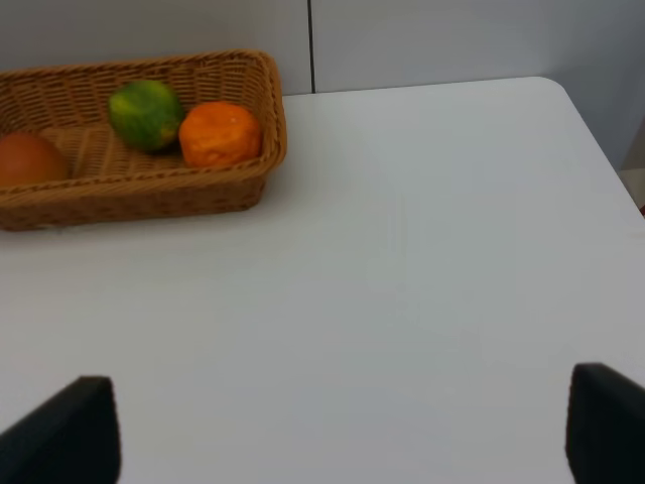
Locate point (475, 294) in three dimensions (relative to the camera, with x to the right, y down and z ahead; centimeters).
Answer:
(11.7, 3.6, 46.6)

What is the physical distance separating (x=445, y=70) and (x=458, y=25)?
0.050 metres

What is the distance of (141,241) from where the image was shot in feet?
1.722

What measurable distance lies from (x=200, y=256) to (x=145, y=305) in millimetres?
61

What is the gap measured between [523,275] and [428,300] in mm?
79

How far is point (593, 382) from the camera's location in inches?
4.23

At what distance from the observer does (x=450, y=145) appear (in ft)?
1.936

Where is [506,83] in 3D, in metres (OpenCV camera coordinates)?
(0.197, -0.176, 0.655)

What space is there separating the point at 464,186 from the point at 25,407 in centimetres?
39.3

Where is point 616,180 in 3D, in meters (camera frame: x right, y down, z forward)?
(0.260, -0.059, 0.543)

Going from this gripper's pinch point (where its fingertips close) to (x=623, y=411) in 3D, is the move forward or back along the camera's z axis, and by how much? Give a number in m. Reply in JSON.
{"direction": "back", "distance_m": 0.022}

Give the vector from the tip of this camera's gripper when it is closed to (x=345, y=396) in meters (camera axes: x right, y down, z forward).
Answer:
(0.011, 0.071, 0.293)

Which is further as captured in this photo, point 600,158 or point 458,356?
point 600,158

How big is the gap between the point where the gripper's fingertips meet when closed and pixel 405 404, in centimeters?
30.1

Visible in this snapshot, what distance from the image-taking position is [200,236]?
52.5 cm

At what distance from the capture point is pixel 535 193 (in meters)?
0.538

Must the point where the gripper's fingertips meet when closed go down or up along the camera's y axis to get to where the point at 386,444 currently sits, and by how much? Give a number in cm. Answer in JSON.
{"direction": "down", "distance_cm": 9.5}

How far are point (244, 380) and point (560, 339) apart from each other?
22.6cm

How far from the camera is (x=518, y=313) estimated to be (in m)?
0.452

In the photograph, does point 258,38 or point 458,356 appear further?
point 258,38

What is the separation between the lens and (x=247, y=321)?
1.512 ft

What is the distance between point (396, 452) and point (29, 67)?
1.684 feet

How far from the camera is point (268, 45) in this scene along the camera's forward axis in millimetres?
613

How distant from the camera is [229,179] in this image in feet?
1.570
